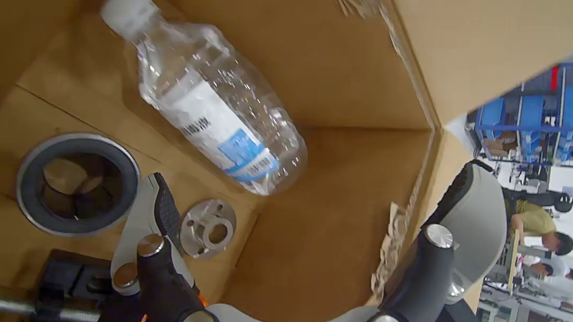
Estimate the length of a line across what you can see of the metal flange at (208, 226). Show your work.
Actual span ≈ 5.2 cm
Endpoints: (208, 199), (208, 258)
Apparent span = 258 - 199 = 59 px
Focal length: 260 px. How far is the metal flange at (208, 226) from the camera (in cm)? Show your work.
Depth = focal length * actual span / apparent span = 260 * 5.2 / 59 = 22.9 cm
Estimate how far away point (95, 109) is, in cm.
18.4
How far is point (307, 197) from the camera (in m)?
0.246
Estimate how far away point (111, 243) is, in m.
0.198
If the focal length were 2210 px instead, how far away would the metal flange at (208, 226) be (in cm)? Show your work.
Depth = focal length * actual span / apparent span = 2210 * 5.2 / 59 = 194.8 cm
